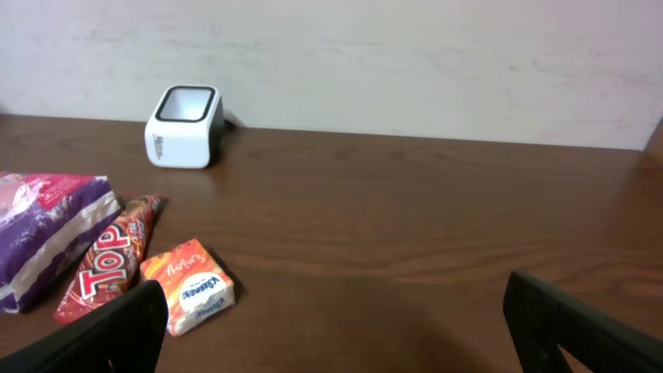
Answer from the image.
How do point <140, 36> and point <618, 248> compare, which is closer to the camera?
A) point <618, 248>
B) point <140, 36>
Answer:
A)
Need the farther of point <593, 108> and point <655, 191> from the camera.
A) point <593, 108>
B) point <655, 191>
Answer:
A)
What is the depth value of point <383, 54>?
A) 100.2 centimetres
B) 54.3 centimetres
C) 29.4 centimetres
D) 15.9 centimetres
Answer:
B)
What distance is there between point <175, 66> and point <593, 108>?
A) 72.0 centimetres
B) 25.2 centimetres
C) 42.6 centimetres
Answer:
A)
What's the distance from my viewpoint to point <392, 158>?
A) 100.3 centimetres
B) 53.5 centimetres
Answer:
B)
